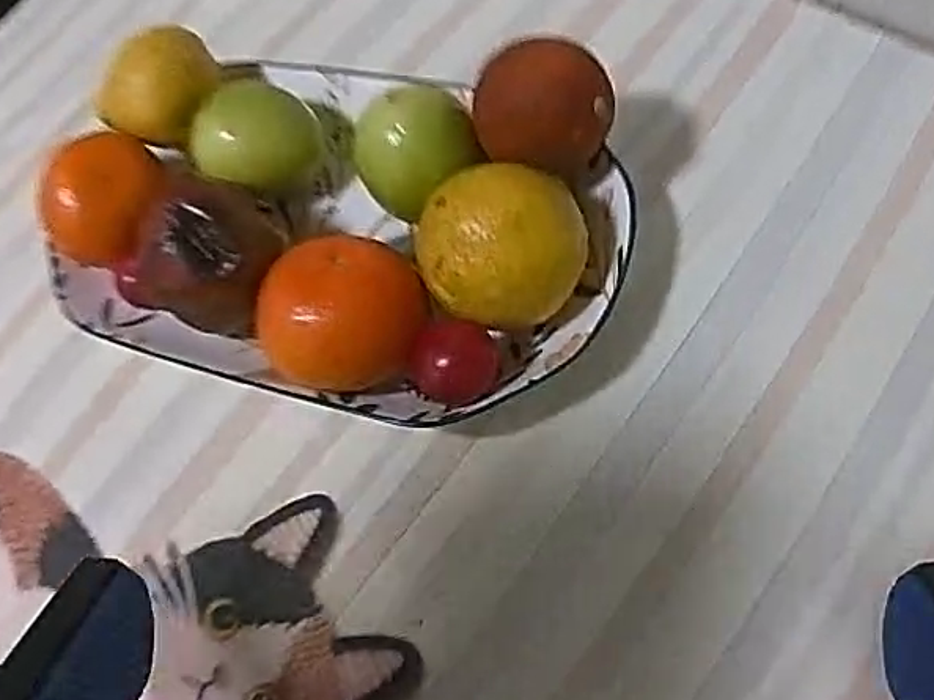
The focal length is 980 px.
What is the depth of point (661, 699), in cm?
31.0
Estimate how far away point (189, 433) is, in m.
0.394
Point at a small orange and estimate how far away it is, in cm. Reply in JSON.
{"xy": [341, 301], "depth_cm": 34.3}
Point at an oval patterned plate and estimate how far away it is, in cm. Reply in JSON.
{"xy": [341, 208], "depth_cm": 42.9}
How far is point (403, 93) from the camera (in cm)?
37.7
